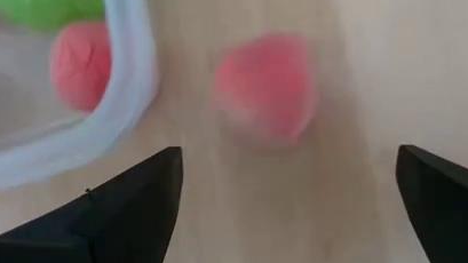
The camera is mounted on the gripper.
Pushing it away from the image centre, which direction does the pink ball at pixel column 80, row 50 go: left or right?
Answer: left
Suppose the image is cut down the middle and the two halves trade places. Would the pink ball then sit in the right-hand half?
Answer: yes
